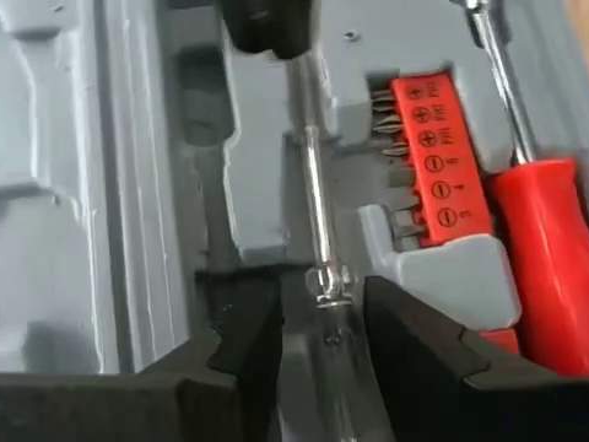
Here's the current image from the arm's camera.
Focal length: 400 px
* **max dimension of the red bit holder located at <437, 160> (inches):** 1.7
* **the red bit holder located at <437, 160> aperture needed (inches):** 0.6
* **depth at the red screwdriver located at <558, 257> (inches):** 3.6
